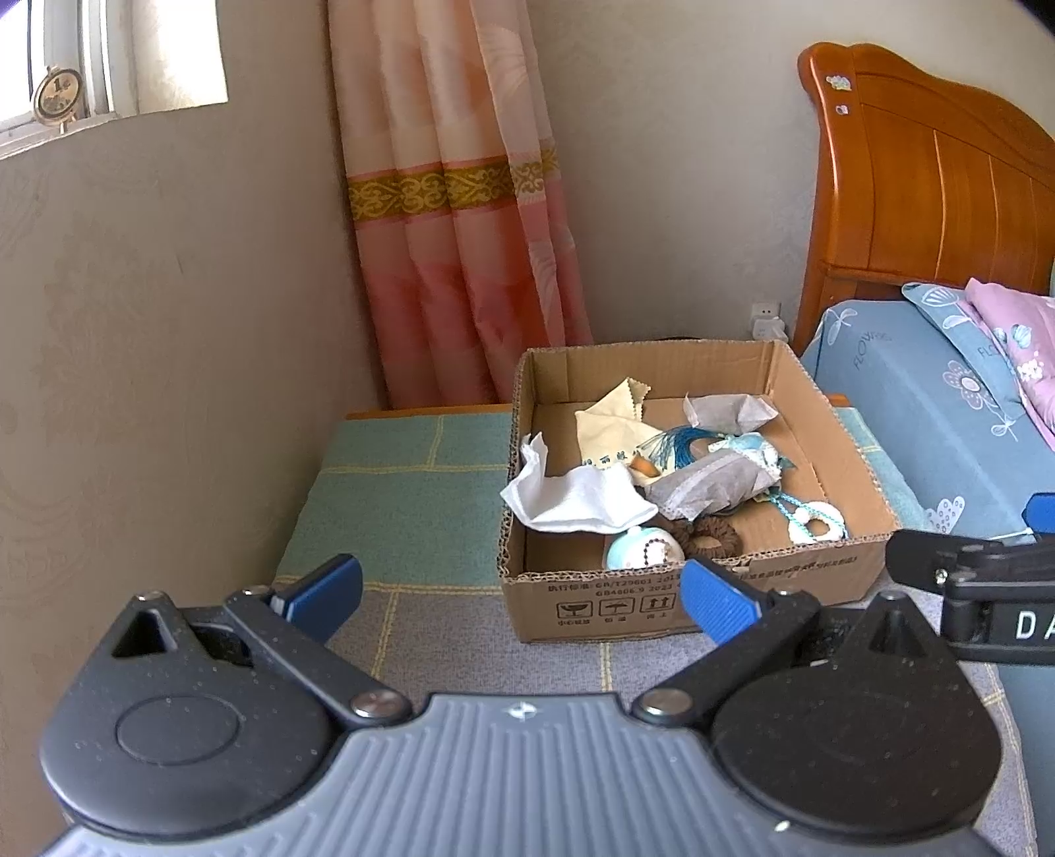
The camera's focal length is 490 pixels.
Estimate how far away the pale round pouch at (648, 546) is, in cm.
29.3
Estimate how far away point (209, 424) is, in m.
0.313
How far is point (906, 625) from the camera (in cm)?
6.8
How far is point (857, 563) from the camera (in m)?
0.242
